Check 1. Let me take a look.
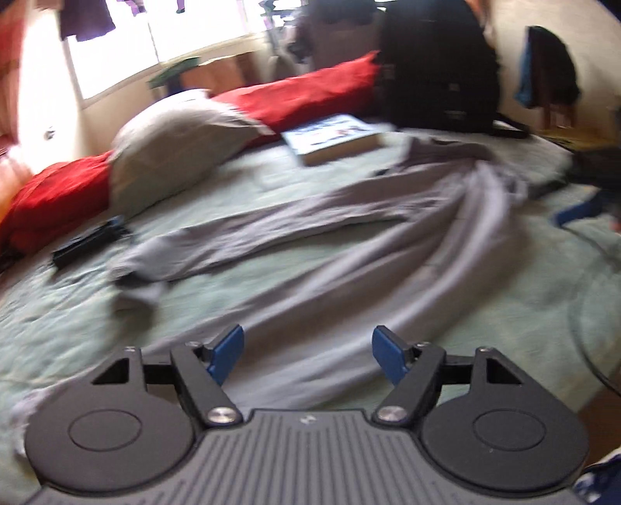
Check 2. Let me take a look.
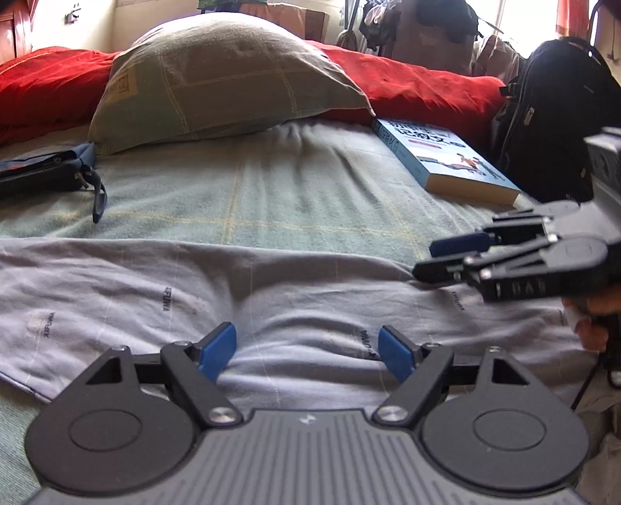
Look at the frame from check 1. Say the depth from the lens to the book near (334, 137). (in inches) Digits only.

24.0

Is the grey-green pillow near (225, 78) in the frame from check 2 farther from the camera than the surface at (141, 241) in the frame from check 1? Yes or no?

no

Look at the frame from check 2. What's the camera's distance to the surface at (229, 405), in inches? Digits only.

2.4

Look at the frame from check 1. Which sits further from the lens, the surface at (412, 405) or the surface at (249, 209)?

surface at (249, 209)

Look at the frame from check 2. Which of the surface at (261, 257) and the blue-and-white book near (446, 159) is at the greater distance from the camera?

blue-and-white book near (446, 159)

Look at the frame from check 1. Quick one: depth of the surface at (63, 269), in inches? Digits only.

18.6

